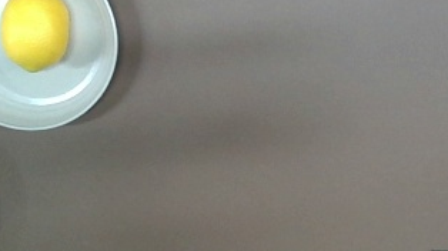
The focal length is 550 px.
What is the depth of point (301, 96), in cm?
60.3
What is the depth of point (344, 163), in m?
0.615
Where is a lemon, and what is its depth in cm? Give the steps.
Location: (34, 17)
Edge pixels: (6, 5), (66, 50)
Size in the image = sqrt((66 - 6)^2 + (50 - 5)^2) = 75 px
True size ≈ 6.9 cm
Distance = focal length * true size / size in the image = 550 * 6.9 / 75 = 50.6 cm
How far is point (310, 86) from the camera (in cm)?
60.0
